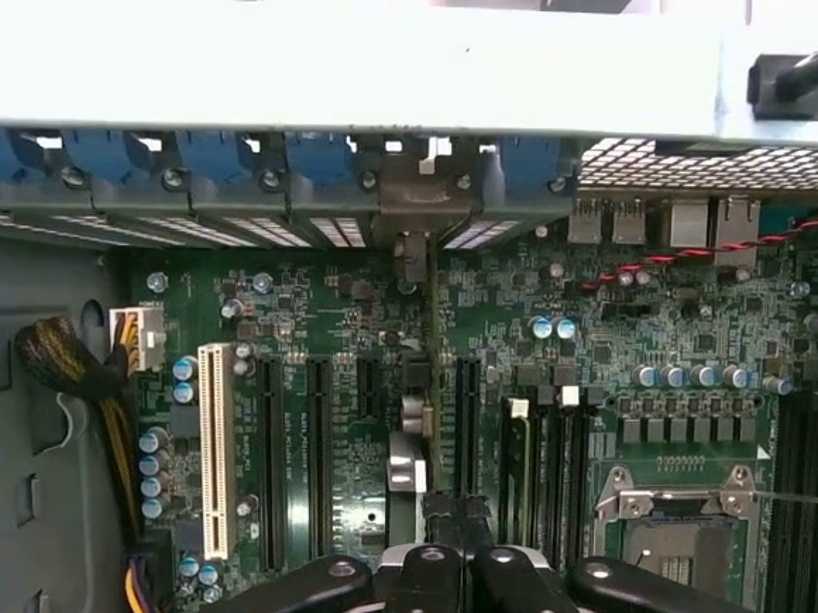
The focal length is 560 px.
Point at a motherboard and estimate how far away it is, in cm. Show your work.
Position in the image: (330, 393)
Edges: (138, 417), (795, 418)
Span in the image = √((795 − 138)² + (418 − 417)²) = 657 px
Actual span ≈ 28.3 cm
Distance from the camera = focal length × actual span / span in the image = 560 × 28.3 / 657 = 24.1 cm
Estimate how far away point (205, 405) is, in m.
0.217
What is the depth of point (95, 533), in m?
0.209
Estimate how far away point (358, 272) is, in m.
0.229
